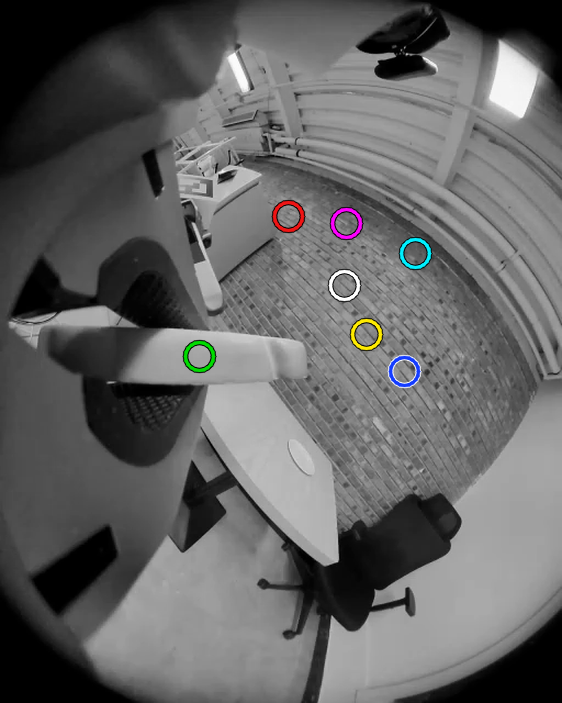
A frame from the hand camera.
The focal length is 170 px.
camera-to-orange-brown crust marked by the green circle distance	65 millimetres
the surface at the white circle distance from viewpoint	1201 millimetres
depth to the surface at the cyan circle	1091 millimetres
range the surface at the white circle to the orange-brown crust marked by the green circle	1354 millimetres
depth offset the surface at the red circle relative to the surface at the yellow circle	390 millimetres
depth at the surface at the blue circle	987 millimetres
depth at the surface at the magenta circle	1304 millimetres
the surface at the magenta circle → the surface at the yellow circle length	1137 millimetres
